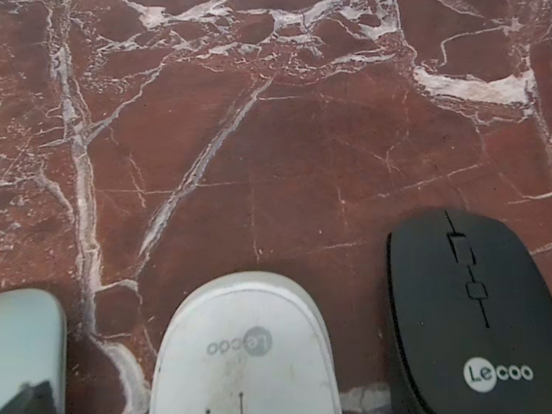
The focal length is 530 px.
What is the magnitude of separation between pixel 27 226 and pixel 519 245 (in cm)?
20.7

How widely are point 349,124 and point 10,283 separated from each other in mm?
164

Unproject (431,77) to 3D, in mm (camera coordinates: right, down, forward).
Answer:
(87, -68, 281)

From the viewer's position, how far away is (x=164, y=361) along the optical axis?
17.9 centimetres

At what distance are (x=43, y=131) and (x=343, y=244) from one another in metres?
0.164

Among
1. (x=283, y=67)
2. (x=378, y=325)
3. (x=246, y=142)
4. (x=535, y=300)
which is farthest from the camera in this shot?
(x=283, y=67)

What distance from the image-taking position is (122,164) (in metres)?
0.261

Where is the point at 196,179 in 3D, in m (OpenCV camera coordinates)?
(-0.037, -0.014, 0.253)

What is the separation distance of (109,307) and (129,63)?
13.9 centimetres

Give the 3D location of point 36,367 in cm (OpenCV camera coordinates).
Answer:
(-7.7, 4.6, 18.8)

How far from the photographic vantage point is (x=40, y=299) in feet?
0.683

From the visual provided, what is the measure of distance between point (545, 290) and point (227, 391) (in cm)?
11.2

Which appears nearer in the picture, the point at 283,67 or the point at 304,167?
the point at 304,167

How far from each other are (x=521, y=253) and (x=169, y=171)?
158mm

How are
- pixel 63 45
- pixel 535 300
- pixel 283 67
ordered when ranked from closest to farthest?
pixel 535 300, pixel 283 67, pixel 63 45

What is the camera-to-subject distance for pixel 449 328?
176mm

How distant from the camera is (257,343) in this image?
0.574 feet

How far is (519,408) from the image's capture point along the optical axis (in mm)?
160

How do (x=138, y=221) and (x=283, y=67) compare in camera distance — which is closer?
(x=138, y=221)

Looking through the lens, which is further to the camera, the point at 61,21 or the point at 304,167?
the point at 61,21

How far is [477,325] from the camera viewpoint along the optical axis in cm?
17.5

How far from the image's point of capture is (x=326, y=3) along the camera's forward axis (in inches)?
12.73

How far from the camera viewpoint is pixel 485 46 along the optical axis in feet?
0.958
